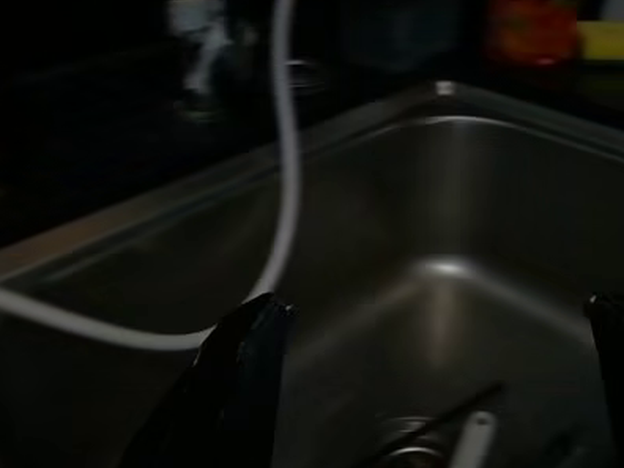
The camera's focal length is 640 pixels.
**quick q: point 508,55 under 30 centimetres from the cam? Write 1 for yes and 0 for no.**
0

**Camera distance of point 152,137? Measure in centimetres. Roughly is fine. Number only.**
49

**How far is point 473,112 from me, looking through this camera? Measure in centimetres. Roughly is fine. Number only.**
60

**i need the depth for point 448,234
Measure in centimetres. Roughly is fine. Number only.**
64

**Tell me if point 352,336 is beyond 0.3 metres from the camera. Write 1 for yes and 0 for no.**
1

